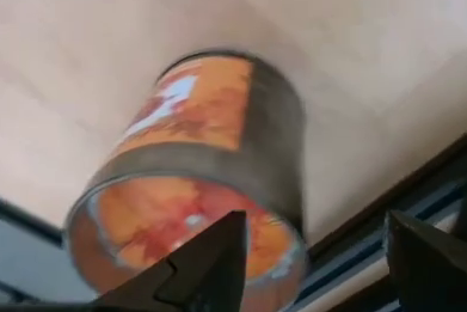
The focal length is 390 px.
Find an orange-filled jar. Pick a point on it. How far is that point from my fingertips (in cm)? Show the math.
Where the fingertips would meet: pixel (314, 225), depth ≈ 10.9 cm
Orange-filled jar: pixel (204, 161), depth ≈ 11.6 cm
Ahead = object depth - fingertip depth = 11.6 - 10.9 = 0.7 cm
Right of the fingertips ≈ -3.2 cm
Down from the fingertips ≈ -1.8 cm
Straight-line distance = sqrt(ahead^2 + right^2 + down^2) = sqrt(0.7^2 + (-3.2)^2 + (-1.8)^2) = 3.7 cm
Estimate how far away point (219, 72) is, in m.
0.161
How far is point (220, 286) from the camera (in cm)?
7.7
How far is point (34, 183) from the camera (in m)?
0.229
